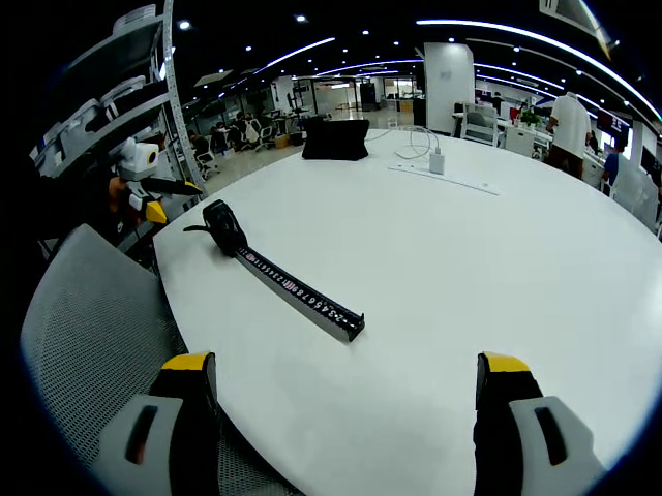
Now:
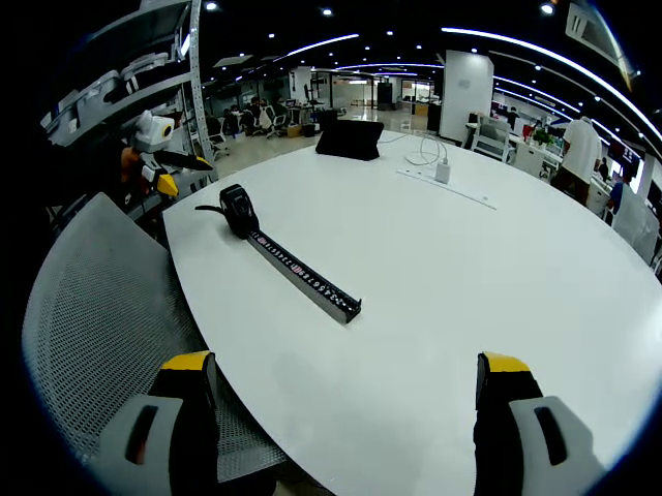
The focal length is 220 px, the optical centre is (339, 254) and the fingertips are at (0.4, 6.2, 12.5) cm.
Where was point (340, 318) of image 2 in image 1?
[342, 336]
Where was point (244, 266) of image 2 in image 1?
[235, 285]
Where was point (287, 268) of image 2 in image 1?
[278, 285]
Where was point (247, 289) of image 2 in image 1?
[239, 312]
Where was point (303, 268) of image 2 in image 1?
[296, 283]
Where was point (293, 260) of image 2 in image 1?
[284, 276]
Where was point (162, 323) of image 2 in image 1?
[154, 352]
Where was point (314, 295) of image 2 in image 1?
[311, 313]
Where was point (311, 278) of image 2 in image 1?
[306, 294]
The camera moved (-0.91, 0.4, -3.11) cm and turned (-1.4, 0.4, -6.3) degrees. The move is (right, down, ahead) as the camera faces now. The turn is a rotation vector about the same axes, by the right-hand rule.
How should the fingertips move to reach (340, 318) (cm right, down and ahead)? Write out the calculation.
In image 1: (342, 336)
Lens distortion: too large to triangulate
Depth ≈ 24.4 cm
Right of the camera = (x − centre x) × depth ÷ focal length = (340 − 339) × 24.4 ÷ 220 = 0.1 cm
Down from the camera = (y − centre y) × depth ÷ focal length = (318 − 254) × 24.4 ÷ 220 = 7.1 cm
From the fingertips = (right, down, depth) − fingertips = (0.1, 7.1, 24.4) − (0.4, 6.2, 12.5) = (-0.3, 0.9, 11.9) cm
Would closing now pinch that exact spot? no
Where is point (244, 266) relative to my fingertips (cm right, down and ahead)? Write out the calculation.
In image 1: (235, 285)
Lens distortion: too large to triangulate
Depth ≈ 31.6 cm
Right of the camera ≈ -14.6 cm
Down from the camera ≈ 1.8 cm
From the fingertips = (right, down, depth) − fingertips = (-14.6, 1.8, 31.6) − (0.4, 6.2, 12.5) = (-15.0, -4.4, 19.1) cm
Would closing now pinch that exact spot? no
